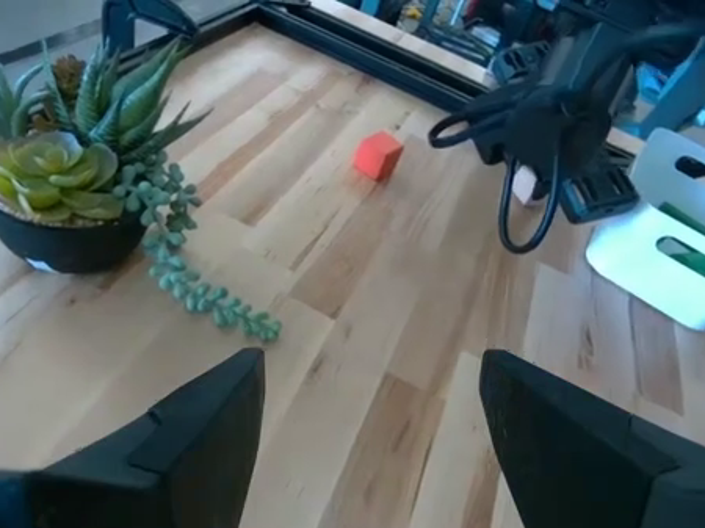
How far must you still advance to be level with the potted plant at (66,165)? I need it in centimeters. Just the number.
18.1

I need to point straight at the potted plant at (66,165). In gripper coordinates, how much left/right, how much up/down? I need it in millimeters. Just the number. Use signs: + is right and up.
[-155, 24]

